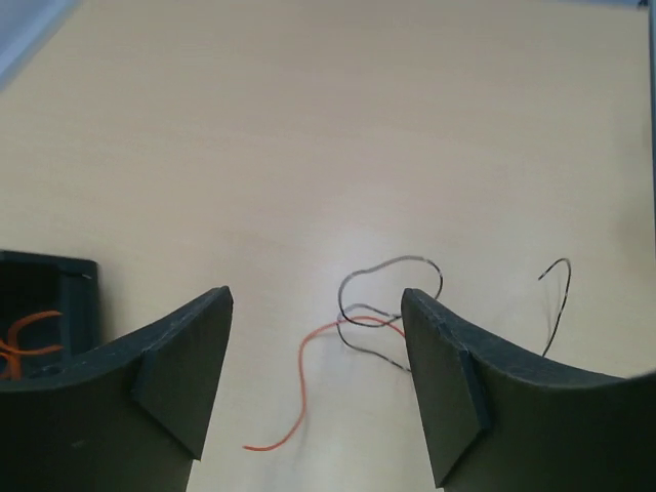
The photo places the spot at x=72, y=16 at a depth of 55.8 cm.
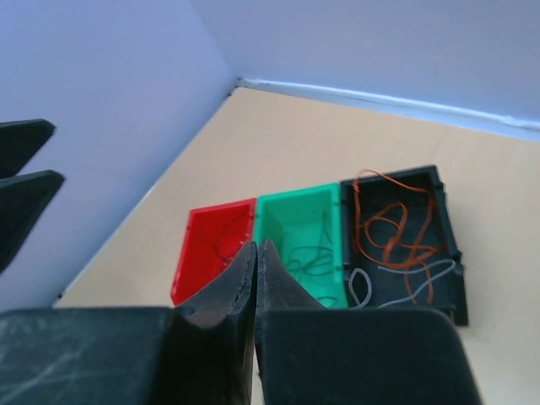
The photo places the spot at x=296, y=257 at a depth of 49.2 cm.
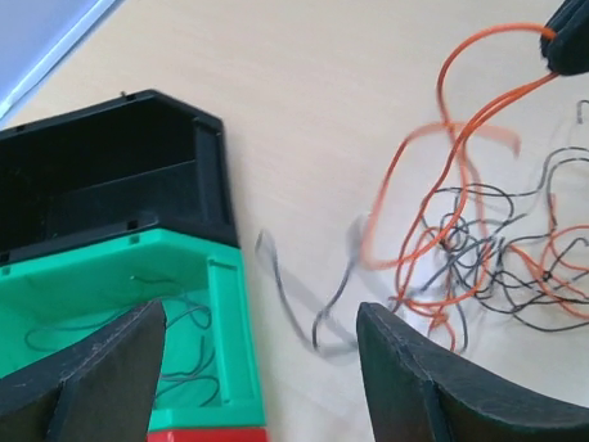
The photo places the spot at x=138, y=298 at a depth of 36.4 cm.
